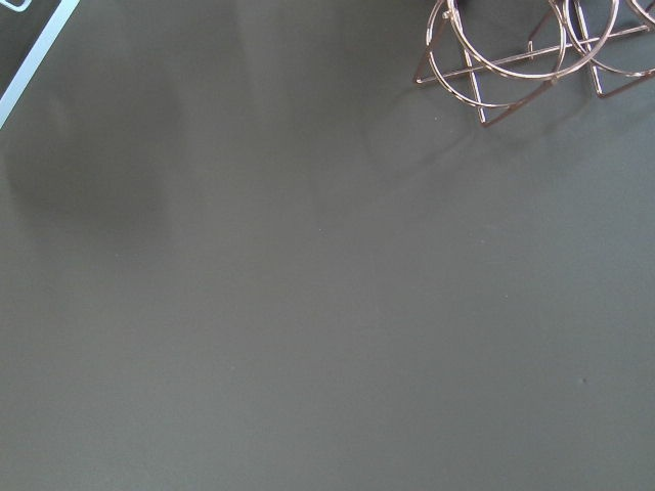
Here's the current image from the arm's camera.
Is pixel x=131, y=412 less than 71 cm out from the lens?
yes
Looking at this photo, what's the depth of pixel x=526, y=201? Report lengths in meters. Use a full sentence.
Pixel x=526, y=201 is at a depth of 0.361 m.
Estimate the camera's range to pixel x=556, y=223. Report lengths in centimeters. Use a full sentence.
The estimated depth of pixel x=556, y=223 from the camera is 36.2 cm.
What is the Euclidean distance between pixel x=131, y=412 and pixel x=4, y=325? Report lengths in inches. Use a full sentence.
From pixel x=131, y=412 to pixel x=4, y=325 it is 4.7 in.
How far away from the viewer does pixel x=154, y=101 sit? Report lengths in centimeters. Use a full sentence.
Pixel x=154, y=101 lies at roughly 36.3 cm from the camera.
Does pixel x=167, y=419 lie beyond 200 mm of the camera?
yes
